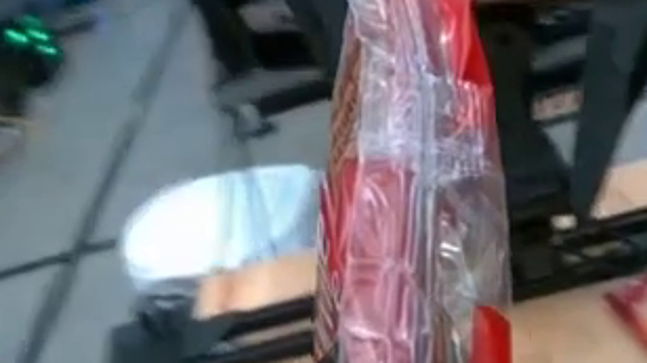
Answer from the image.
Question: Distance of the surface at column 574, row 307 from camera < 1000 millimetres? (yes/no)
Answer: Yes

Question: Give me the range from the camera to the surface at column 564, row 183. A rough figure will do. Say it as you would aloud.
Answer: Five hundred ninety-three millimetres

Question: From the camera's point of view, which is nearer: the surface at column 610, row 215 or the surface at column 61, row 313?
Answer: The surface at column 610, row 215

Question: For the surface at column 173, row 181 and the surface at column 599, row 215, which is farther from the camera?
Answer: The surface at column 173, row 181

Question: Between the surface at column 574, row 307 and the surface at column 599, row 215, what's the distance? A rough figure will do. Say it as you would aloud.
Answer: One hundred twenty-seven millimetres

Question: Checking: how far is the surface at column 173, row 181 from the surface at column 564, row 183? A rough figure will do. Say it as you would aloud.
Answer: Two thousand six hundred forty-three millimetres

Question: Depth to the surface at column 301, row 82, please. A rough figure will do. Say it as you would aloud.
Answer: Nine hundred sixty millimetres

